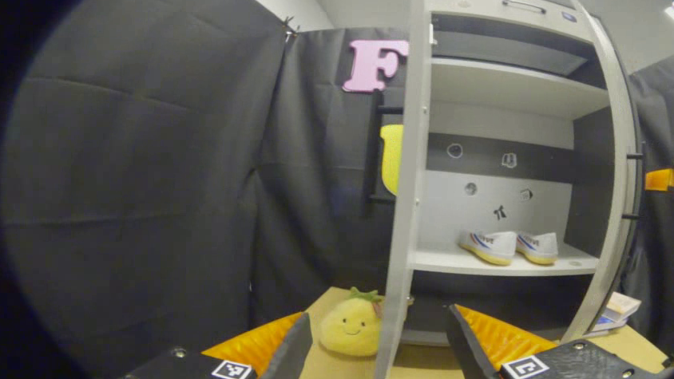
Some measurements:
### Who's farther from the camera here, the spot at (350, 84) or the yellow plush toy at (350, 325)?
spot at (350, 84)

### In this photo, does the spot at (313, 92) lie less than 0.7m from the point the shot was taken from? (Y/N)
N

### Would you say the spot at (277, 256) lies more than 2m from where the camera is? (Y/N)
N

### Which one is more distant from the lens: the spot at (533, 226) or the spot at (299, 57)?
spot at (299, 57)

